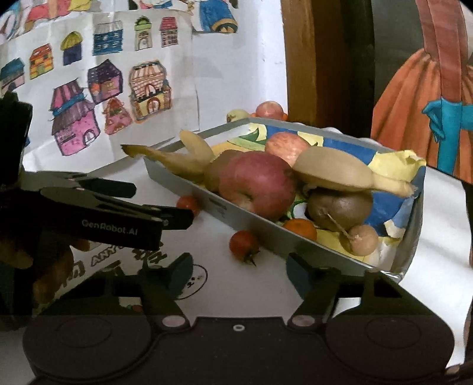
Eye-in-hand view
If this photo were flipped top to bottom, would the brown kiwi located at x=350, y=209 appear to the left or right of the red apple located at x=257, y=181?
Answer: Right.
To blur out the brown kiwi for privacy, which half of the image should I blur, right or left?
Answer: Right.
